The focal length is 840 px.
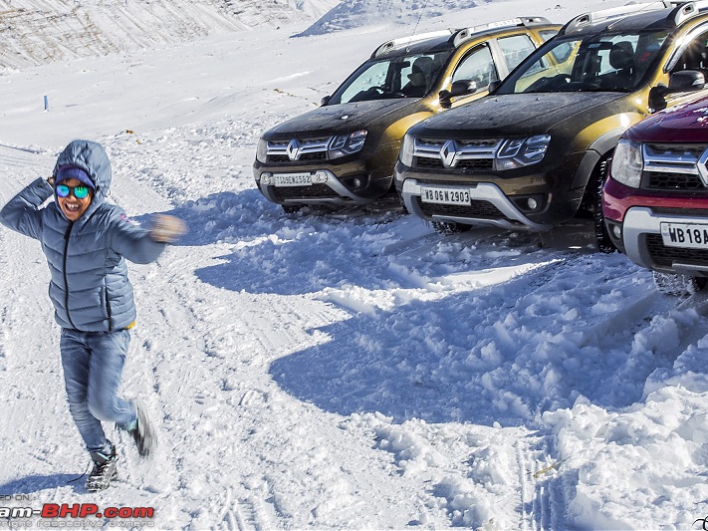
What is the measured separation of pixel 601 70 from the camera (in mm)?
6770

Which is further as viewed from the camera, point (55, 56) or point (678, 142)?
point (55, 56)

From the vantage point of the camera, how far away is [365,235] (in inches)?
295

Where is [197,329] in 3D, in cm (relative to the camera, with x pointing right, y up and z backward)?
(-106, -43, -574)

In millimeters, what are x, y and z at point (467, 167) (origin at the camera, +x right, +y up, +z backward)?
(851, 731, -6286)

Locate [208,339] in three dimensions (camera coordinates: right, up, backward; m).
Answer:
(-0.95, -0.48, -5.51)

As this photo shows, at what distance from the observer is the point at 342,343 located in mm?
5169

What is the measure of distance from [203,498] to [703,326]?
2754mm

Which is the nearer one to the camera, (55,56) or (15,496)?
(15,496)

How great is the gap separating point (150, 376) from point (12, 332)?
1685 mm

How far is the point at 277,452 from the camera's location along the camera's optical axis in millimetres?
3882

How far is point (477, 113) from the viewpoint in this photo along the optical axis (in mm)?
6675

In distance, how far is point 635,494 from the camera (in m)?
3.06

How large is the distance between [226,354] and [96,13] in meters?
82.1

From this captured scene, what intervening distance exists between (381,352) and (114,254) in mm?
1823

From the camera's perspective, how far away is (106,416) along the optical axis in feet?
12.2

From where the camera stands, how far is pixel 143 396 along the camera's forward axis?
4696mm

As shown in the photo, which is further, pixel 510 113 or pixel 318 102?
pixel 318 102

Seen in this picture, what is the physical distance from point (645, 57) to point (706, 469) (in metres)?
4.20

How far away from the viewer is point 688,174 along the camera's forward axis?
169 inches

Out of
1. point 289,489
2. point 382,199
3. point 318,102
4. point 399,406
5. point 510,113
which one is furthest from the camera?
point 318,102

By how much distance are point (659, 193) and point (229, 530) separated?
9.11 ft

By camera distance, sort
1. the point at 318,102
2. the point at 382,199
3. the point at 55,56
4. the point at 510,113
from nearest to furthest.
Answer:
the point at 510,113
the point at 382,199
the point at 318,102
the point at 55,56
